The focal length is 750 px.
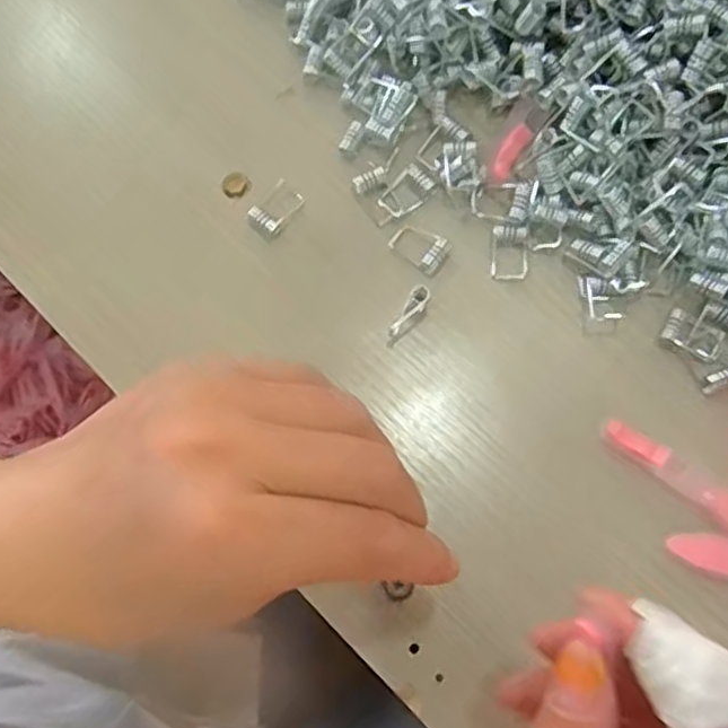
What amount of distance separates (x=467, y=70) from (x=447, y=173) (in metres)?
0.044

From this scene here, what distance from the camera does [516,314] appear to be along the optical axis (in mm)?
306

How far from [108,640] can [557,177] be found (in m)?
0.235

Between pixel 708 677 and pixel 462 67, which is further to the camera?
pixel 462 67

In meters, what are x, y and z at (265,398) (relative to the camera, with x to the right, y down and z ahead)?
(-0.026, 0.009, 0.200)

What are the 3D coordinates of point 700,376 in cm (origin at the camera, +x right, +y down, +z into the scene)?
(13.0, 0.5, 29.5)

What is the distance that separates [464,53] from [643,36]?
69 mm

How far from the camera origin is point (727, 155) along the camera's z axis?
11.89 inches

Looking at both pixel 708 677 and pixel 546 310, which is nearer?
pixel 708 677

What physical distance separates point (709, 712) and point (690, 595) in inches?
5.01

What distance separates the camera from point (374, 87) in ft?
1.074

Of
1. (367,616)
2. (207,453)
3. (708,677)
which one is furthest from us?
(367,616)

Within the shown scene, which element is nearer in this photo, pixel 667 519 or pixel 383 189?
pixel 667 519

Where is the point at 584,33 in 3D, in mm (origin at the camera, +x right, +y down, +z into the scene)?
(85, -128, 303)

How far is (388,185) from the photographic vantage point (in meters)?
0.318

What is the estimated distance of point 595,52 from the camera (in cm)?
30.1

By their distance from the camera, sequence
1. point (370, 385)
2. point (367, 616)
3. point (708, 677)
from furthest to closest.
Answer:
point (370, 385) > point (367, 616) > point (708, 677)

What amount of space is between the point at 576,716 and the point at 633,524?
125mm

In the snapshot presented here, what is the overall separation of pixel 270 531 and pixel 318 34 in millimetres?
239

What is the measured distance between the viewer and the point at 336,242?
316 mm

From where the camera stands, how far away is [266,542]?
0.580 ft

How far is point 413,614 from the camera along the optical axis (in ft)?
0.891

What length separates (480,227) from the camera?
310 millimetres
